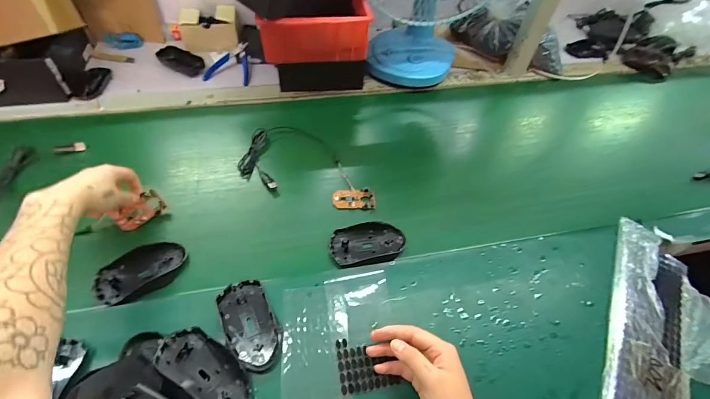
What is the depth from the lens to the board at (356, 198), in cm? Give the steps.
Opposite edges: (331, 199), (375, 199)
True size parallel to the image plane ≈ 7.2 cm
Size in pixels = 375 - 331 = 44 px
Focal length ≈ 350 px
Distance = focal length * true size / size in pixels = 350 * 7.2 / 44 = 57.3 cm
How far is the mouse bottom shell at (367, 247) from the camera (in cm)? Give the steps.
Opposite edges: (329, 250), (406, 238)
True size parallel to the image plane ≈ 11.8 cm
Size in pixels = sqrt((406 - 329)^2 + (250 - 238)^2) = 78 px
Distance = focal length * true size / size in pixels = 350 * 11.8 / 78 = 52.9 cm
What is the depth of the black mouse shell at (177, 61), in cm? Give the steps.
Opposite edges: (156, 51), (204, 70)
True size parallel to the image plane ≈ 11.3 cm
Size in pixels = sqrt((204 - 156)^2 + (70 - 51)^2) = 52 px
Distance = focal length * true size / size in pixels = 350 * 11.3 / 52 = 76.1 cm
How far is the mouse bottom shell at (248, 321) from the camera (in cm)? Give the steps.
Opposite edges: (231, 283), (264, 371)
True size parallel to the image plane ≈ 11.8 cm
Size in pixels = sqrt((264 - 231)^2 + (371 - 283)^2) = 94 px
Distance = focal length * true size / size in pixels = 350 * 11.8 / 94 = 43.9 cm
